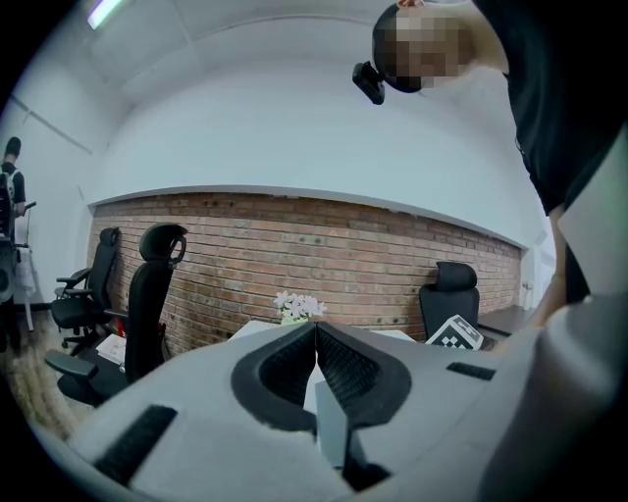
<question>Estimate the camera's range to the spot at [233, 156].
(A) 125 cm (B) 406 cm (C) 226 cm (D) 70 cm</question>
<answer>(D) 70 cm</answer>
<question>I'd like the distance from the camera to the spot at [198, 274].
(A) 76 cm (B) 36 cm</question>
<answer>(A) 76 cm</answer>
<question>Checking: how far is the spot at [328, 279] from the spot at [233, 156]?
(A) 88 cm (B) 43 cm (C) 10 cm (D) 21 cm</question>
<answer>(A) 88 cm</answer>
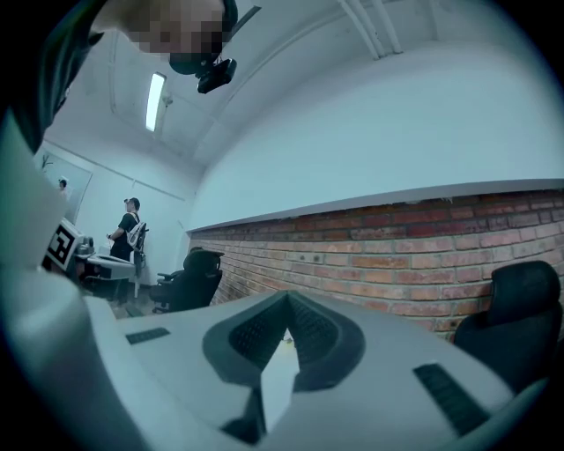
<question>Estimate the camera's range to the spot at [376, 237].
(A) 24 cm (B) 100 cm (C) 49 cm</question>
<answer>(C) 49 cm</answer>
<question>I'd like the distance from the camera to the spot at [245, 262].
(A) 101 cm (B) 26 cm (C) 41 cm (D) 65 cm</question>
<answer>(A) 101 cm</answer>
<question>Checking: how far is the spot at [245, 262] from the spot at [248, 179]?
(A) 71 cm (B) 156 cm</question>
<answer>(A) 71 cm</answer>
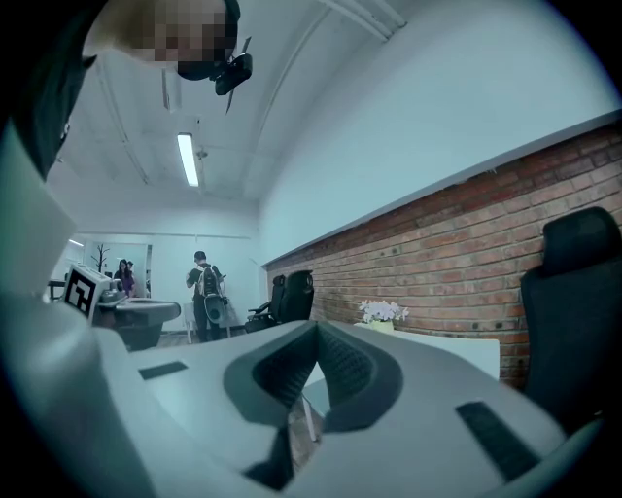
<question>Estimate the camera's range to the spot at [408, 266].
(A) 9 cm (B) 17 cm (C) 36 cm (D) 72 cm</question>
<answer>(D) 72 cm</answer>
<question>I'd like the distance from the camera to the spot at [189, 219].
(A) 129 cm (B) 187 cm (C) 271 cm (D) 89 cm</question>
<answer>(C) 271 cm</answer>
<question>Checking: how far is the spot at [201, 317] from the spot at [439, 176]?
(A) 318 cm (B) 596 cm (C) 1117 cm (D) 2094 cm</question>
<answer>(A) 318 cm</answer>
